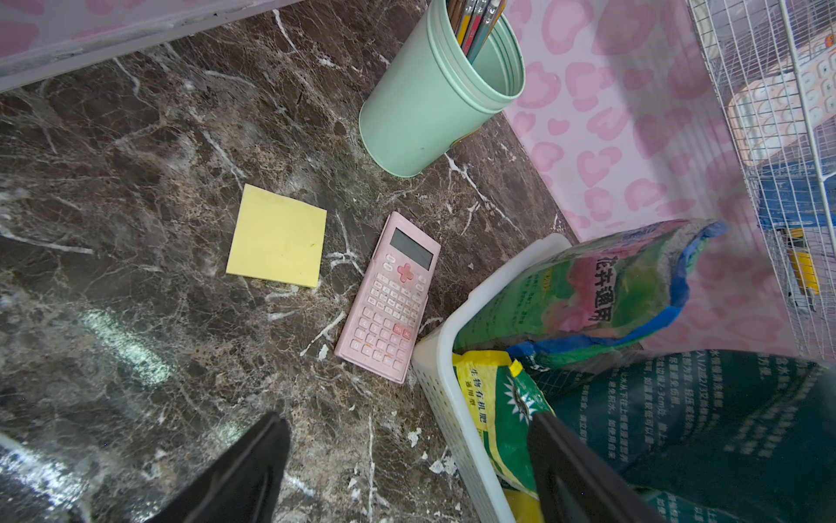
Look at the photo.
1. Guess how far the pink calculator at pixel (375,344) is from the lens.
about 293 mm
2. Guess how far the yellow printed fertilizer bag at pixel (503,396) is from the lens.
about 229 mm
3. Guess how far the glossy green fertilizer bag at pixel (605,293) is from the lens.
about 202 mm
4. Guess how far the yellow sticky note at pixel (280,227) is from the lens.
about 271 mm
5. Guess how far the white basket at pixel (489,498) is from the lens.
about 228 mm
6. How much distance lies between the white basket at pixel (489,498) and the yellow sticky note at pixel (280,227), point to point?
about 275 mm
